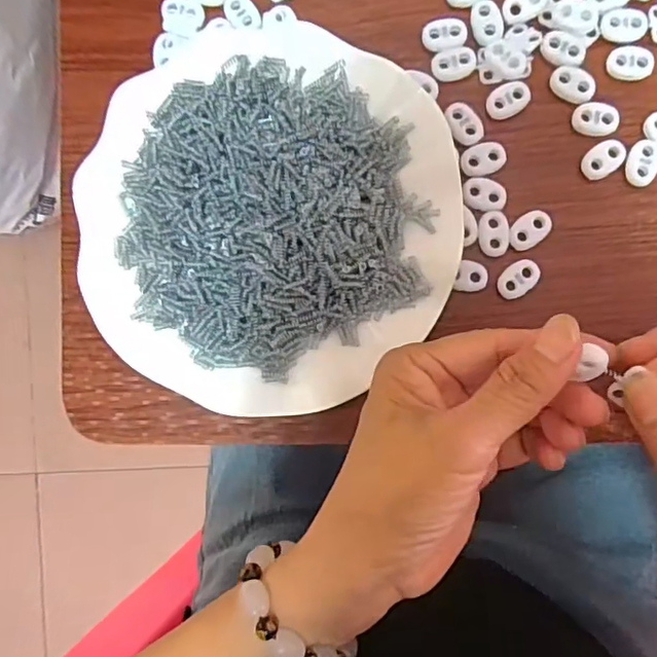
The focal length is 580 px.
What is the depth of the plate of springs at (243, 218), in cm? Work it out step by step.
Edges: (266, 24), (266, 417)
Physical size ≈ 19.9 cm
Size in the image = 417 − 24 = 393 px
Distance from the camera = focal length × physical size ÷ size in the image = 580 × 19.9 ÷ 393 = 29.4 cm
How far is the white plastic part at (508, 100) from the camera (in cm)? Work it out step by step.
Edges: (486, 100), (530, 100)
Physical size ≈ 2.3 cm
Size in the image = 530 − 486 = 44 px
Distance from the camera = focal length × physical size ÷ size in the image = 580 × 2.3 ÷ 44 = 30.3 cm
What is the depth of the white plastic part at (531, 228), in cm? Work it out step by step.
Edges: (509, 228), (551, 228)
Physical size ≈ 2.1 cm
Size in the image = 551 − 509 = 42 px
Distance from the camera = focal length × physical size ÷ size in the image = 580 × 2.1 ÷ 42 = 29.0 cm
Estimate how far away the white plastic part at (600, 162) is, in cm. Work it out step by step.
Edges: (581, 172), (625, 147)
Physical size ≈ 2.5 cm
Size in the image = √((625 − 581)² + (172 − 147)²) = 51 px
Distance from the camera = focal length × physical size ÷ size in the image = 580 × 2.5 ÷ 51 = 28.4 cm
